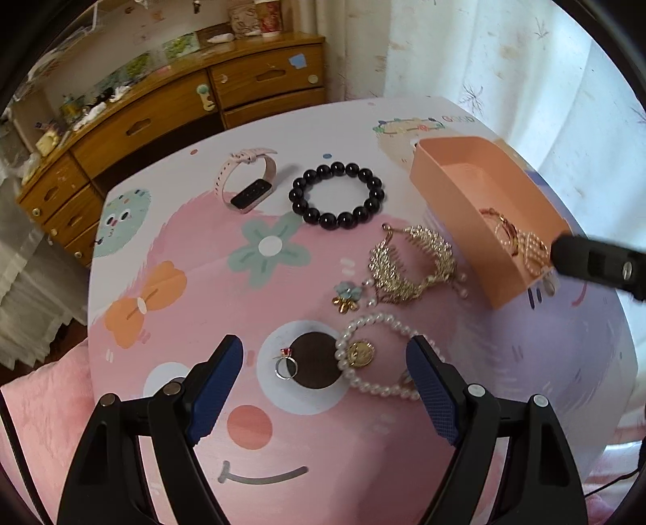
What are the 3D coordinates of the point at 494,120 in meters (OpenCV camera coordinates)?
(0.316, -0.280, 0.305)

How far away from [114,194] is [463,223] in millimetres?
468

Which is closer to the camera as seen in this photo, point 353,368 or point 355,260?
point 353,368

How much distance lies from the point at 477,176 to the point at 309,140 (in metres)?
0.220

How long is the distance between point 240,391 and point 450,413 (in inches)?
5.69

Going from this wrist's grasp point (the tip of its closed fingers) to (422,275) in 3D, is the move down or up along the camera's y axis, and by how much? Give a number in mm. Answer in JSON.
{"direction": "up", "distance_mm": 34}

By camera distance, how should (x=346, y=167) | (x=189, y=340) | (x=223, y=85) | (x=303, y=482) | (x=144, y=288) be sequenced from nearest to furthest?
1. (x=303, y=482)
2. (x=189, y=340)
3. (x=144, y=288)
4. (x=346, y=167)
5. (x=223, y=85)

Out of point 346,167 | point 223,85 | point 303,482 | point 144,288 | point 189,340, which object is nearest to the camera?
point 303,482

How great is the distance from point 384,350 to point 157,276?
21.5 cm

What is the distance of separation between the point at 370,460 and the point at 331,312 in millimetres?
115

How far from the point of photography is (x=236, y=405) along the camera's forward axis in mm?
155

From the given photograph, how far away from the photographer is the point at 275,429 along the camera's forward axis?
14.7cm

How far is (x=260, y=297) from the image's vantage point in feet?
0.634

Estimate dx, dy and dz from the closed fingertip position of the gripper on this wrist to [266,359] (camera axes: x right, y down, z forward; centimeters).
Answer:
(-3.9, 2.7, 4.0)

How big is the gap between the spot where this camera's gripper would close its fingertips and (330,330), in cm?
4.9

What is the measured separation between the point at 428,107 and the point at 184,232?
17.44 inches

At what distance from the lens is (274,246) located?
0.214 metres

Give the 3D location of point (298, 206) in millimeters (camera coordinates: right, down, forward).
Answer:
(-21, -62, 219)

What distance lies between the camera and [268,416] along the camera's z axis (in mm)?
152

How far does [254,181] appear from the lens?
10.05 inches

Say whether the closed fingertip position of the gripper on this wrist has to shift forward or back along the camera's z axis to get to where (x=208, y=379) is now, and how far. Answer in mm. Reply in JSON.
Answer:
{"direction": "back", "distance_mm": 54}

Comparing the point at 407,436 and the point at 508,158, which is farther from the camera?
the point at 508,158

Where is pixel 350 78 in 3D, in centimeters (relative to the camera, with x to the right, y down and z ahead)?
(8.0, -54.3, 52.8)

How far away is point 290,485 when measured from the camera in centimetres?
12.6

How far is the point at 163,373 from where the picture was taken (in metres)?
0.164

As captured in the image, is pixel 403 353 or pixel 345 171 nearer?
pixel 403 353

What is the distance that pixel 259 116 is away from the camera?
2.120ft
